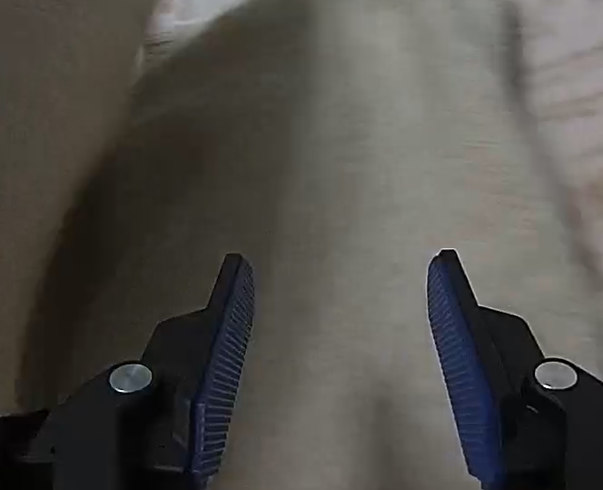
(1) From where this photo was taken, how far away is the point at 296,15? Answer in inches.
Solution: About 10.6 inches.
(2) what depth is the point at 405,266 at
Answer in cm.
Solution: About 20.0 centimeters.
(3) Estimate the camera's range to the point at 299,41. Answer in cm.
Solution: About 26.2 centimeters.
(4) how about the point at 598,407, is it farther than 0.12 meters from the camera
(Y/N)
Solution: N.
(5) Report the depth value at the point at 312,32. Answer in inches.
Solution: About 10.2 inches.
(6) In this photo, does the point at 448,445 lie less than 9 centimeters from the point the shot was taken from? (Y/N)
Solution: N.
